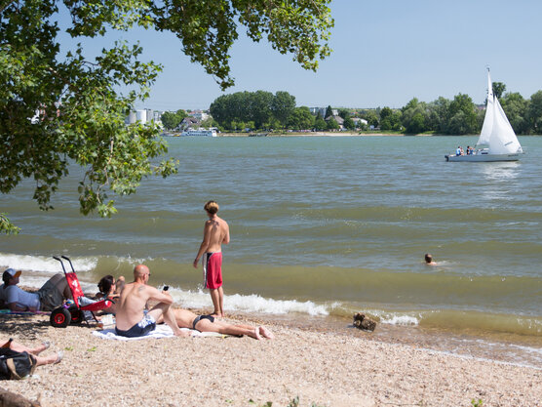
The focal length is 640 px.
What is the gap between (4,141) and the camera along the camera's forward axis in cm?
912

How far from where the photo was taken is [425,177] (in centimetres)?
5048

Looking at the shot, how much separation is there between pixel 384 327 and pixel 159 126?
5974 millimetres

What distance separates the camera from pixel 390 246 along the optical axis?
20982mm

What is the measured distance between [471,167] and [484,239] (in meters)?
43.2

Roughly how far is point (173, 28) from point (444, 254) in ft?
39.4

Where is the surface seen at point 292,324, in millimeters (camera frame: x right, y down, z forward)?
(418, 2298, 12252)

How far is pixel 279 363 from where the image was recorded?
8460 mm

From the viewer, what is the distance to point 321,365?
28.0ft

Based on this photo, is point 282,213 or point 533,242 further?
point 282,213

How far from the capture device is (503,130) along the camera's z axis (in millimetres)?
64662

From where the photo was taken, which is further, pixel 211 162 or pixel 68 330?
pixel 211 162

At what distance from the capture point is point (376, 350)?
9692 millimetres

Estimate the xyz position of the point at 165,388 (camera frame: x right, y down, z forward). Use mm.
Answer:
(-1138, 1994, 6962)

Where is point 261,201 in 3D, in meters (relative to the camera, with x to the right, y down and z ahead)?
(-0.49, -0.10, 34.20)

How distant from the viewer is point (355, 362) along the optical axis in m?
8.81

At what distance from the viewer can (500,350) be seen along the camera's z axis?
1079cm

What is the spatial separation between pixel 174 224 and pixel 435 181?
85.4 feet

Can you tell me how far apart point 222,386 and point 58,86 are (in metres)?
4.52

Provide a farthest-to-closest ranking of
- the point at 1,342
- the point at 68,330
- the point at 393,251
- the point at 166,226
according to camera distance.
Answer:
the point at 166,226, the point at 393,251, the point at 68,330, the point at 1,342

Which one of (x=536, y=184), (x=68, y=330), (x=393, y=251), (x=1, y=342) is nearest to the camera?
(x=1, y=342)

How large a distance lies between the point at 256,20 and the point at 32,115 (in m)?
4.23

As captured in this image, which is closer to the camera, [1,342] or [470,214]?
[1,342]
